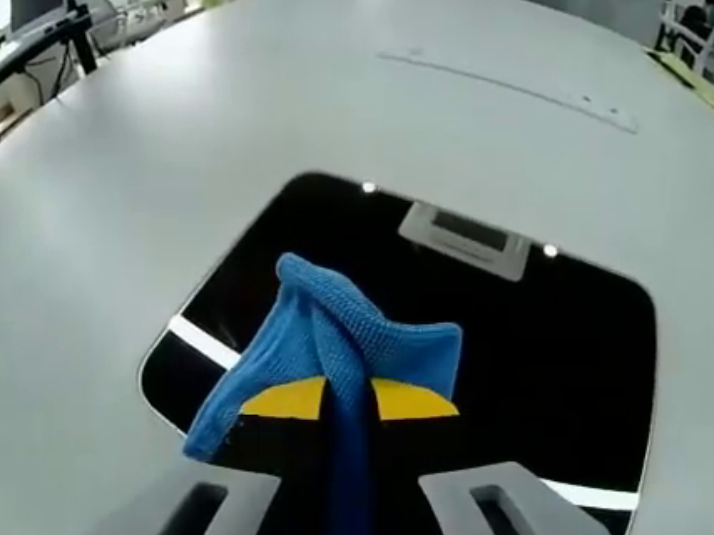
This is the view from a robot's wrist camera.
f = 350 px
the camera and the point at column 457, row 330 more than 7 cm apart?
Yes
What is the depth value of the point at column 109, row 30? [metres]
I'd estimate 1.575 m.
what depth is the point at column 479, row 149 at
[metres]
I'd say 0.229 m.
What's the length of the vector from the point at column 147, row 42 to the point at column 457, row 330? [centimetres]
Looks like 65.1 cm.
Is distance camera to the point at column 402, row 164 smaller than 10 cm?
No
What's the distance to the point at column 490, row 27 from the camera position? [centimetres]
Approximately 41.6 cm.
